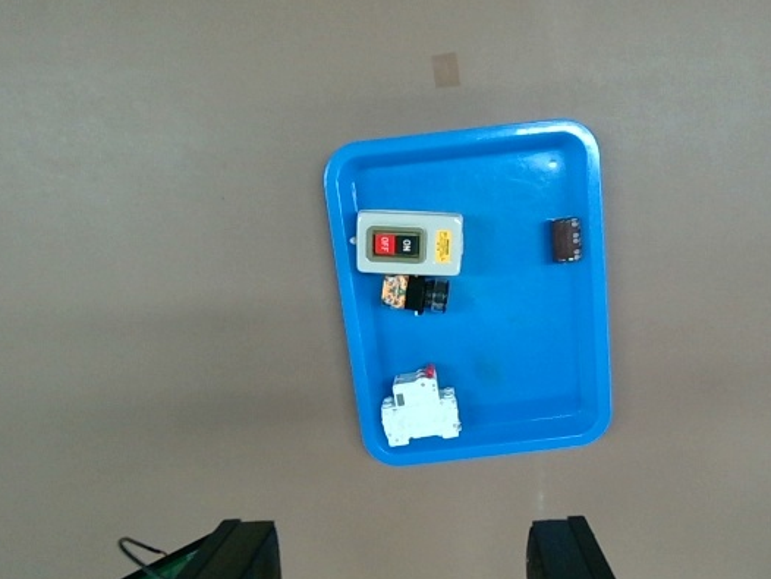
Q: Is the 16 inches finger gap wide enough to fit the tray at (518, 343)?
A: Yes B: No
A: A
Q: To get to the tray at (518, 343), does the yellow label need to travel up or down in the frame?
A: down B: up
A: A
